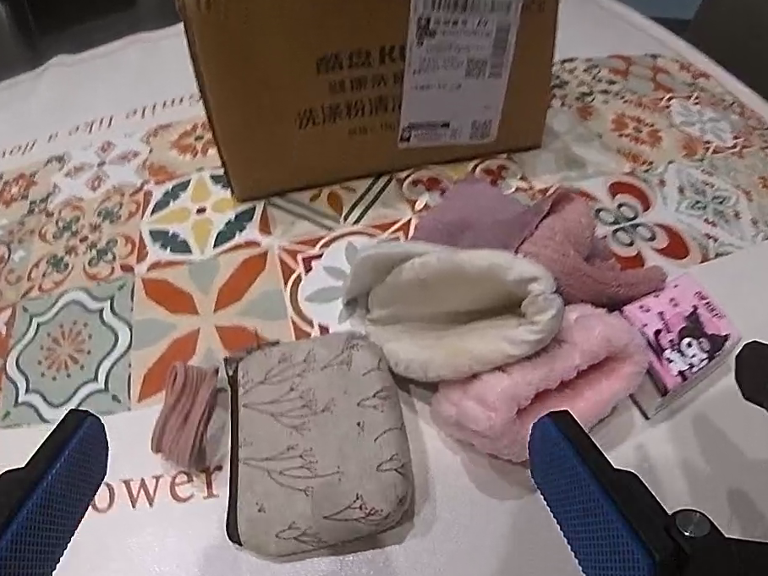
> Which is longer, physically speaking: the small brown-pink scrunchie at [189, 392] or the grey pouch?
grey pouch
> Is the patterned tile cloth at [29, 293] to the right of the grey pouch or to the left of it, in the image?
left
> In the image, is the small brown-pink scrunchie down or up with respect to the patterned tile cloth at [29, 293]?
down
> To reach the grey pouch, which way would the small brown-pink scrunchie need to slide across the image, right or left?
right
